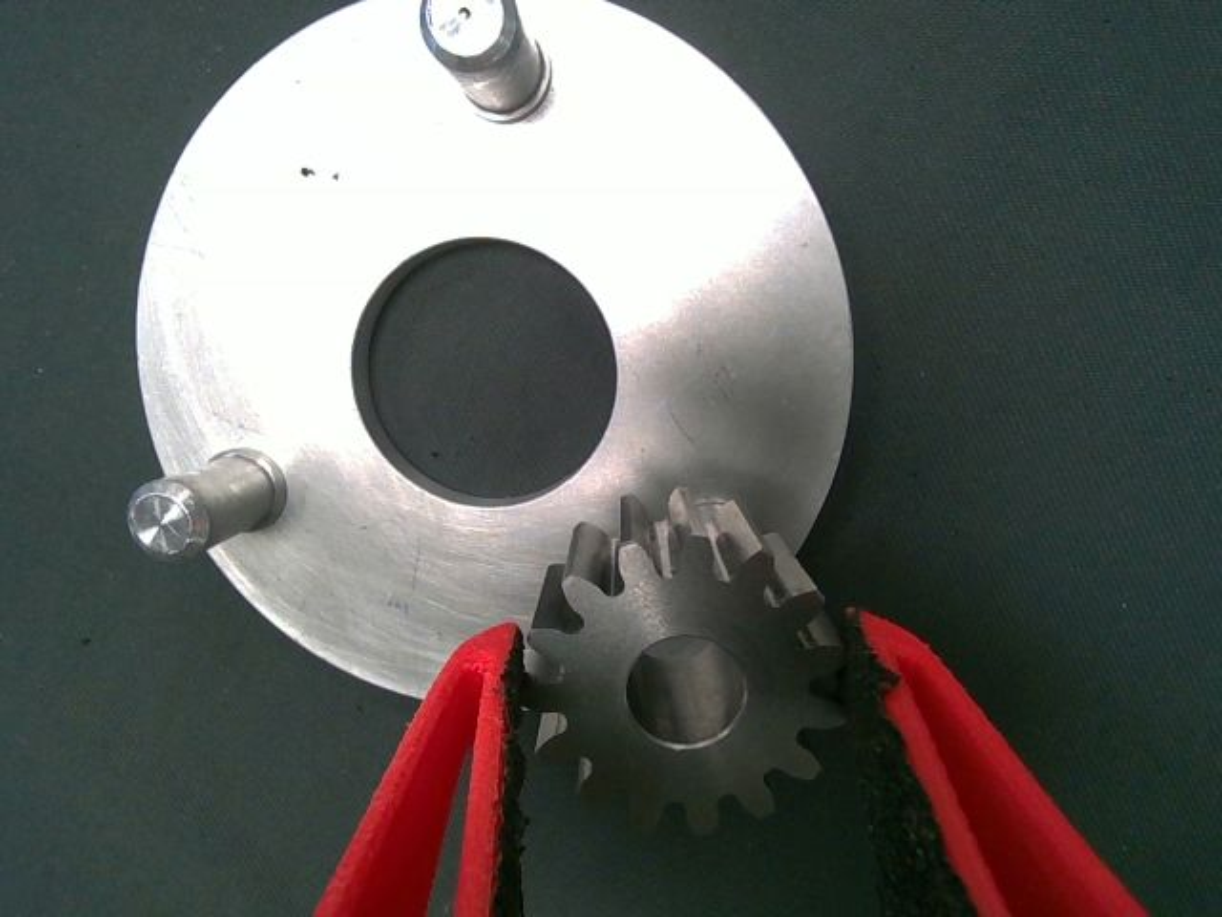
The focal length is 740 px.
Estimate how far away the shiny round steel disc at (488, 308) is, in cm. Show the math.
Actual size ≈ 13.0 cm
Opposite edges: (156, 441), (807, 181)
Apparent size = √((807 − 156)² + (441 − 181)²) = 701 px
Distance = focal length × actual size ÷ apparent size = 740 × 13.0 ÷ 701 = 13.7 cm
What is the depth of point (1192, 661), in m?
0.147
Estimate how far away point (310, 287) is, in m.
0.134
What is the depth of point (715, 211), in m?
0.128
